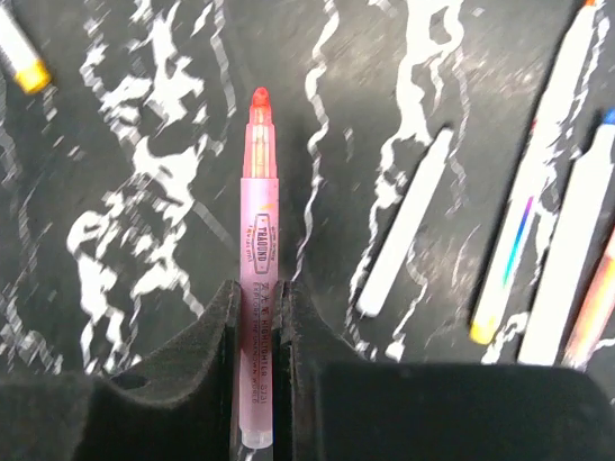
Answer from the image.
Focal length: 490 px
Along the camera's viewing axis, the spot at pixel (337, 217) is 20.5 cm out.
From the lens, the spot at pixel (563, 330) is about 20.3 cm away.
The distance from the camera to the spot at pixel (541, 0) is 17.8 cm.
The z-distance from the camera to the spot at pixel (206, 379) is 7.4 cm.
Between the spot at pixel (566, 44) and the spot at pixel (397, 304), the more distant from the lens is the spot at pixel (397, 304).
